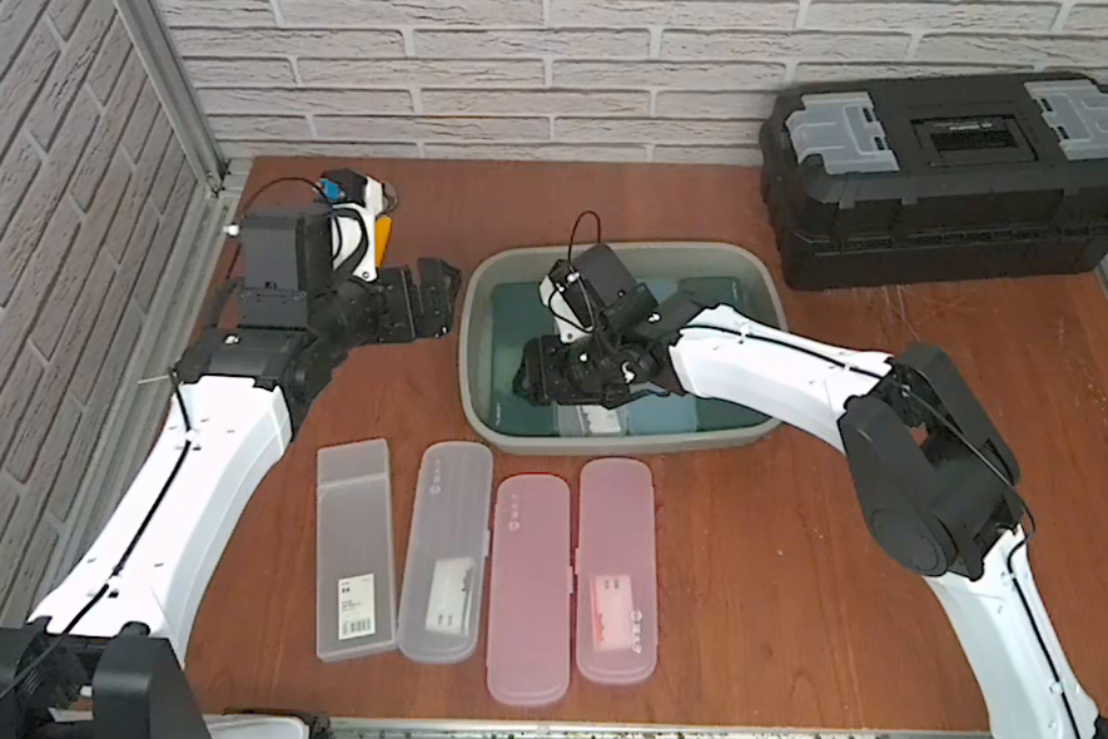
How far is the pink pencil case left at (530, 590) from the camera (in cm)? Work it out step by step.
Physical size ≈ 22.0 cm
Opposite edges: (530, 472), (530, 708)
Size in the image = 708 - 472 = 236 px
Focal length ≈ 910 px
Distance = focal length · physical size / size in the image = 910 · 22.0 / 236 = 84.8 cm
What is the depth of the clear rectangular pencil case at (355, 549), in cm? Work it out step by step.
Physical size ≈ 21.0 cm
Opposite edges: (355, 442), (355, 656)
Size in the image = 656 - 442 = 214 px
Distance = focal length · physical size / size in the image = 910 · 21.0 / 214 = 89.3 cm
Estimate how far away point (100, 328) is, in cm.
101.0
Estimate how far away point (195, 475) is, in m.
0.501
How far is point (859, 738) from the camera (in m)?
0.823
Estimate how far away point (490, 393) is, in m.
0.989
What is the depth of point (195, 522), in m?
0.479
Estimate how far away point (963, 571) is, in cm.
58.1
